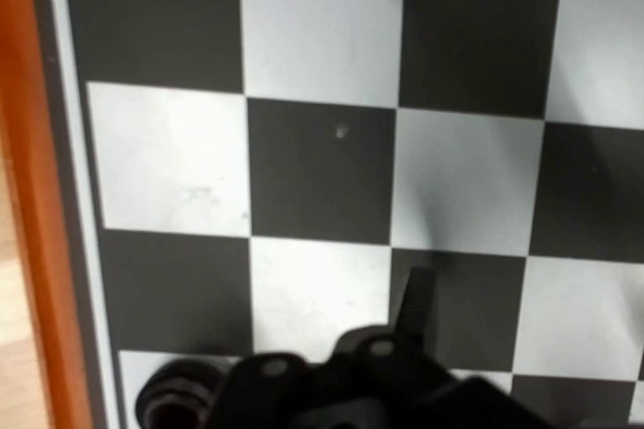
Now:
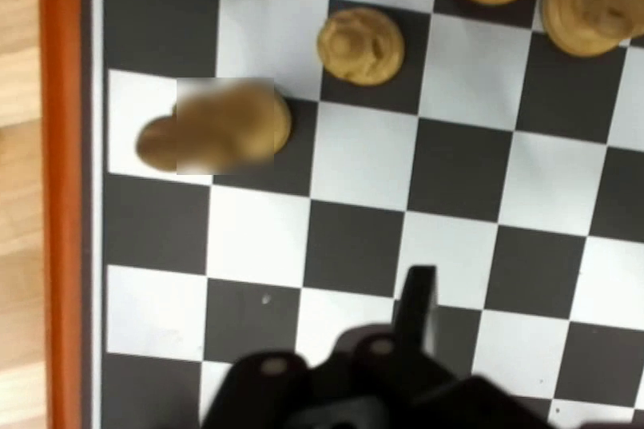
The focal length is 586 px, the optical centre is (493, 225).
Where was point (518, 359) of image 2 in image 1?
out of view
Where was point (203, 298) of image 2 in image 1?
[242, 133]
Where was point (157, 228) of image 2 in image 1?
[157, 11]
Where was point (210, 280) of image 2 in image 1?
[251, 102]
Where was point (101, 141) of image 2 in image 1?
out of view
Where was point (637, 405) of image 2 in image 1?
out of view
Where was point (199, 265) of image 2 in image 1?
[233, 80]
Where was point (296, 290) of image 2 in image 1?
[389, 112]
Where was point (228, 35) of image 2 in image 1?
out of view
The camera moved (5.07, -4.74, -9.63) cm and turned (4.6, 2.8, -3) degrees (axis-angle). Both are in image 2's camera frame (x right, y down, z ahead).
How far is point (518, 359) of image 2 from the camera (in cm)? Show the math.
Same point in image 1: out of view, so can't triangulate
Depth ≈ 26.8 cm
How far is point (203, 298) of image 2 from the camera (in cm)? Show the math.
Same point in image 1: (242, 133)
Lens distortion: small
Corrected for the turn = (242, 133) rotated by (-4.6, -2.8, 3) degrees = (214, 165)
Disparity in y = 165 − 298 = -133 px
Pixels from centre = 165 − 225 = -60 px
Depth = (focal length × move down − pixels from centre × move ahead) / disparity = (586 × (-4.74) − (-60) × (-9.63)) / (-133) = (-2777.64 − 577.8) / (-133) = -3355.44 / (-133) = 25.2 cm
